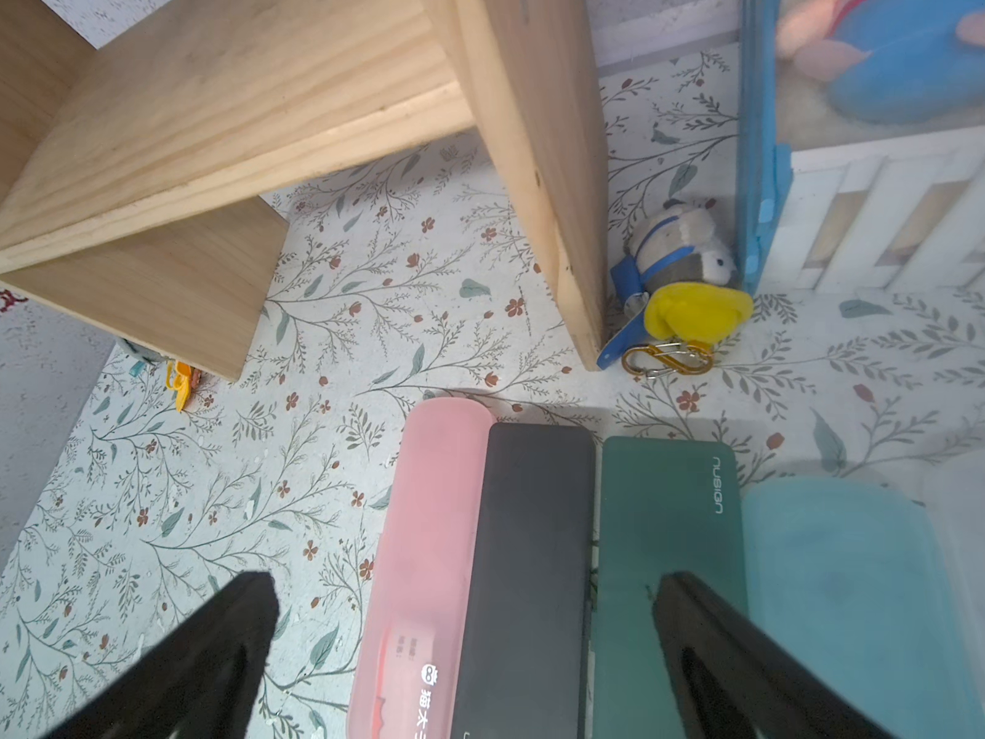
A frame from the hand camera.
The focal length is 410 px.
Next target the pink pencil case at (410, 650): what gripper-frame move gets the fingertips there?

I can touch the pink pencil case with my fingertips by moving 3.5 cm left, 17.7 cm down and 9.2 cm forward.

